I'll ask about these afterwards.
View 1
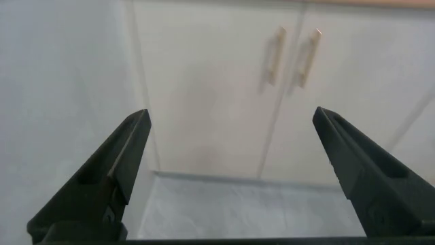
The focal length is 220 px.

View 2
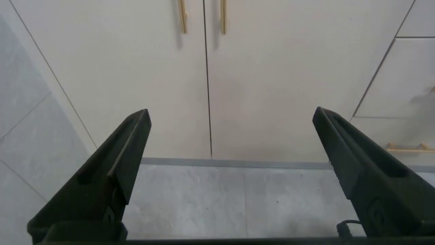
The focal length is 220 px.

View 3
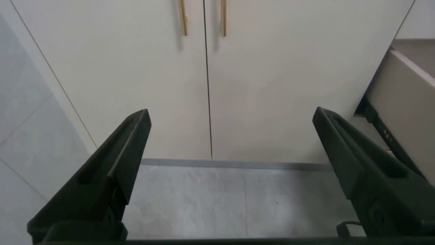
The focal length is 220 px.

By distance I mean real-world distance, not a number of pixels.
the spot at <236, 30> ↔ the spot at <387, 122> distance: 413mm
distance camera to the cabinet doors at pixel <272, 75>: 533mm
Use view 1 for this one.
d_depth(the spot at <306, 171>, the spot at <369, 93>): 230mm
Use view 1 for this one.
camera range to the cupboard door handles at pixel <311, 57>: 543mm
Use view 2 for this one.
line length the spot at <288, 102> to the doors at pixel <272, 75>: 99mm
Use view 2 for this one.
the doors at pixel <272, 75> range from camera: 533mm
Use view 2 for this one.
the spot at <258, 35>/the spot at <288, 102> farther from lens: the spot at <288, 102>
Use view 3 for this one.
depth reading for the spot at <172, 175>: 833mm
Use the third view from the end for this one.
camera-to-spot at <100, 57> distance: 468mm
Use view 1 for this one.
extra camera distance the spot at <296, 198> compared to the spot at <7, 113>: 667mm
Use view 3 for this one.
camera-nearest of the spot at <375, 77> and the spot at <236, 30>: the spot at <236, 30>
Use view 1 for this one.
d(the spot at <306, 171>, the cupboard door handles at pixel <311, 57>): 479mm
